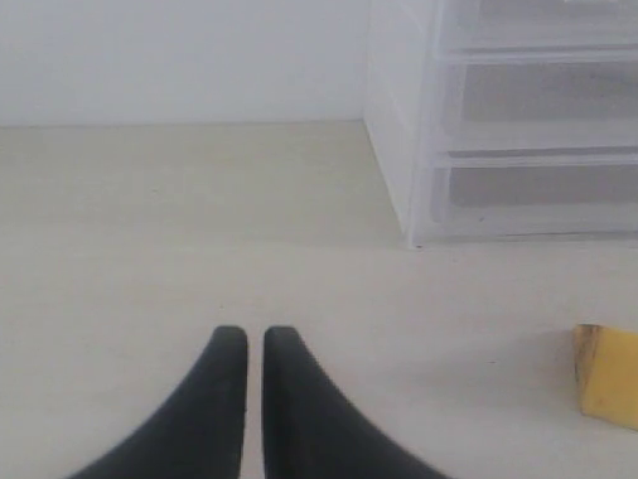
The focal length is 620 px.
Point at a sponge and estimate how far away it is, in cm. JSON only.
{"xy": [618, 375], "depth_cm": 32.6}
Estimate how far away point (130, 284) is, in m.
0.45
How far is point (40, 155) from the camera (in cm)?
64.1
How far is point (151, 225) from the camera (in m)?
0.52
